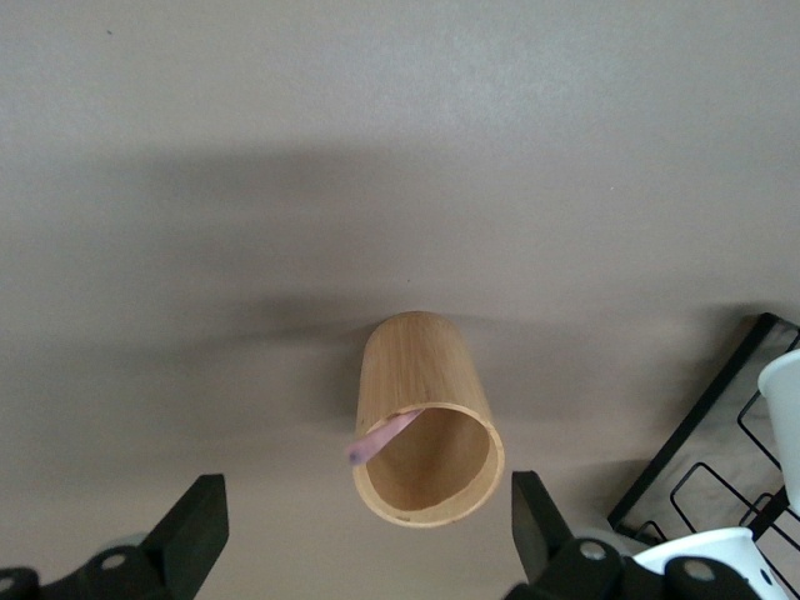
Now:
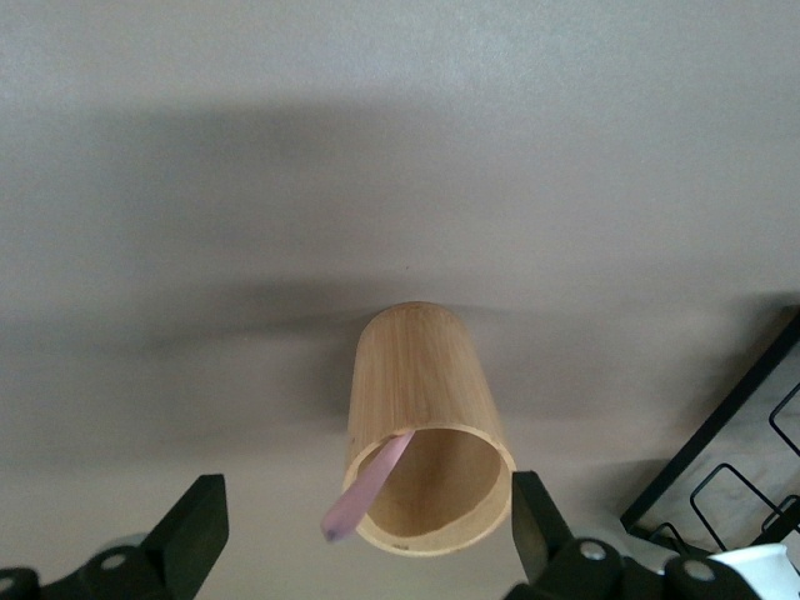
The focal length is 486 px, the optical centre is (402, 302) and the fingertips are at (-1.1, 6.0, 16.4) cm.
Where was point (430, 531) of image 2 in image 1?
[429, 507]
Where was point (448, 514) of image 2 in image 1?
[444, 491]
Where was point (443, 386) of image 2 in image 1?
[439, 376]
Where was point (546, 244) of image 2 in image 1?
[532, 261]
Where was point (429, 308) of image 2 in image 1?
[428, 316]
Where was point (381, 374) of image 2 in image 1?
[386, 368]
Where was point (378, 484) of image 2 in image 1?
[383, 460]
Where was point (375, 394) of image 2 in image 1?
[381, 384]
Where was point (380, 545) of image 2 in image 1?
[384, 516]
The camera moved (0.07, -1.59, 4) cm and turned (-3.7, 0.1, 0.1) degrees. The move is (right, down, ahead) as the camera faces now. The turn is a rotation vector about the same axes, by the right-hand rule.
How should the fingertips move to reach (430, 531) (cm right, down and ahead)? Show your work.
Match in image 1: (429, 507)
Lens distortion: small
With the camera's turn undone = (429, 507) rotated by (3.7, -0.1, -0.1) degrees = (428, 471)
Parallax in y = 471 − 531 = -60 px
Pixels from centre = 471 − 302 = 169 px
Depth = (focal length × move down − pixels from centre × move ahead) / parallax = (486 × (-1.59) − 169 × 4) / (-60) = (-772.74 − 676) / (-60) = -1448.74 / (-60) = 24.1 cm
Right of the camera ≈ 1.4 cm
Down from the camera ≈ 11.6 cm
From the fingertips = (right, down, depth) − fingertips = (1.4, 11.6, 24.1) − (-1.1, 6.0, 16.4) = (2.5, 5.6, 7.7) cm
Is that point where the fingertips would close? no
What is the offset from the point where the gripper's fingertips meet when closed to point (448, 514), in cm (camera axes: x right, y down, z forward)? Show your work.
Match in image 1: (444, 491)
Lens distortion: small
With the camera's turn undone = (444, 491) rotated by (3.7, -0.1, -0.1) degrees = (443, 456)
Parallax in y = 456 − 514 = -58 px
Pixels from centre = 456 − 302 = 154 px
Depth = (focal length × move down − pixels from centre × move ahead) / parallax = (486 × (-1.59) − 154 × 4) / (-58) = (-772.74 − 616) / (-58) = -1388.74 / (-58) = 23.9 cm
Right of the camera = (x − centre x) × depth / focal length = (448 − 402) × 23.9 / 486 = 2.3 cm
Down from the camera = (y − centre y) × depth / focal length = (514 − 302) × 23.9 / 486 = 10.4 cm
From the fingertips = (right, down, depth) − fingertips = (2.3, 10.4, 23.9) − (-1.1, 6.0, 16.4) = (3.4, 4.4, 7.5) cm
Is that point where the fingertips would close? no
